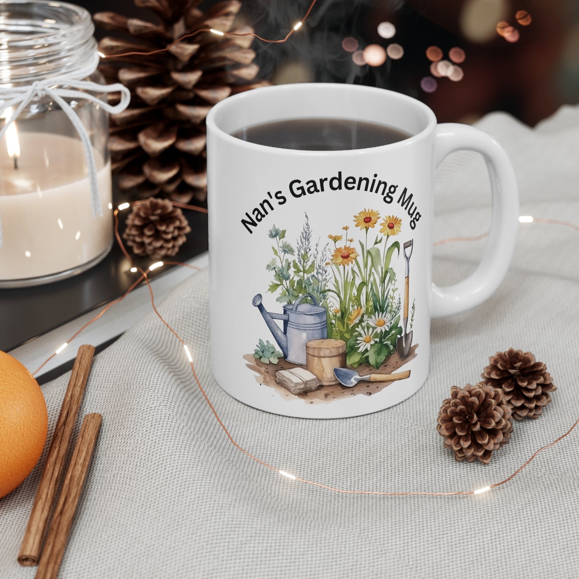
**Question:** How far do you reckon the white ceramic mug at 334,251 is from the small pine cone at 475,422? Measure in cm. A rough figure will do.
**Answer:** My estimate is 8 cm.

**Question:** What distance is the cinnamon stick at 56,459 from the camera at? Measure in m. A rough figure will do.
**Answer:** About 0.37 m from the camera.

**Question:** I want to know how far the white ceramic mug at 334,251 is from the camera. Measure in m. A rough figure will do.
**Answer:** Approximately 0.37 m.

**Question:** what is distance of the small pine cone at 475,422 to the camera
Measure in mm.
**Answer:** I'd estimate 378 mm.

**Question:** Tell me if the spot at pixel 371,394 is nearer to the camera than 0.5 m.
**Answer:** Yes

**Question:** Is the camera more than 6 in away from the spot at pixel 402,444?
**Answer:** Yes

